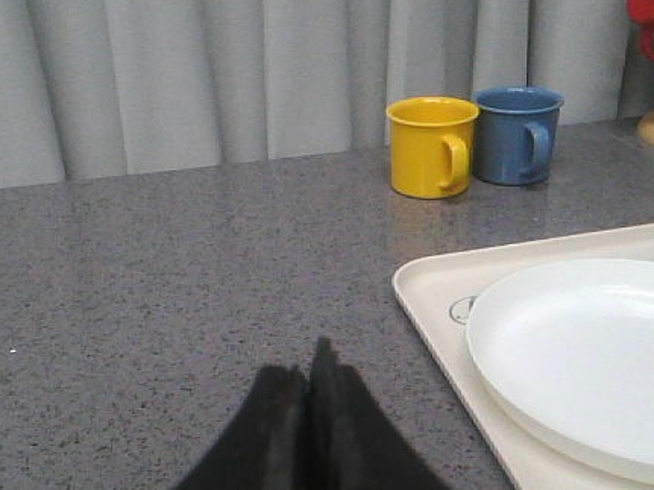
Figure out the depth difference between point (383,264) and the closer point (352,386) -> about 42.9 cm
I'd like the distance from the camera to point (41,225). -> about 62.2 cm
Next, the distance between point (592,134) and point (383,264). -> about 35.7 cm
